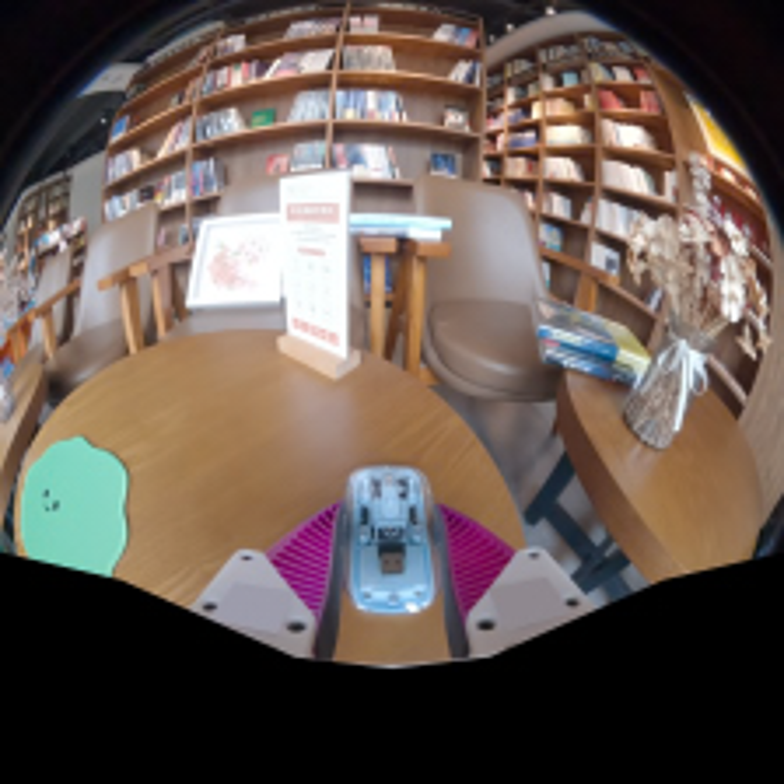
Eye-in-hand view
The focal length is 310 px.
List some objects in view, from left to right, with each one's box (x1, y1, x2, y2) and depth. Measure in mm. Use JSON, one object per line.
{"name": "white framed picture", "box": [186, 214, 284, 308], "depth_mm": 748}
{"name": "white sign", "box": [280, 172, 350, 357], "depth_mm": 261}
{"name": "stacked book", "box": [332, 144, 399, 178], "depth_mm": 1336}
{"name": "brown leather chair", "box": [413, 175, 560, 402], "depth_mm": 772}
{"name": "stacked book", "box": [532, 298, 651, 385], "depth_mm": 397}
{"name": "stacked book", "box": [542, 158, 584, 182], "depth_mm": 1665}

